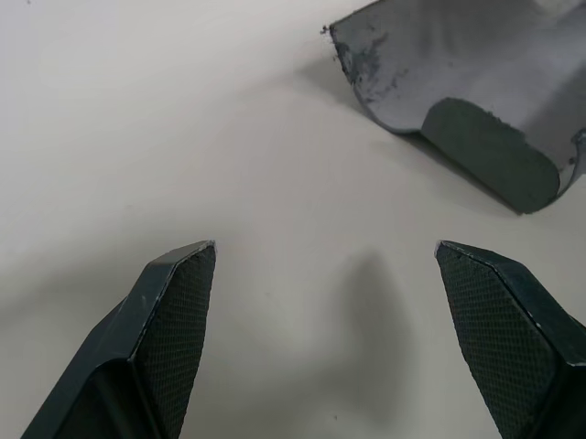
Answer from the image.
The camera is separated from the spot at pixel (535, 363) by 6 centimeters.
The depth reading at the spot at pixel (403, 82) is 17 centimeters.
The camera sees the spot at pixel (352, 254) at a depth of 13 centimeters.
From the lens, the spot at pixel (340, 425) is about 10 centimeters away.
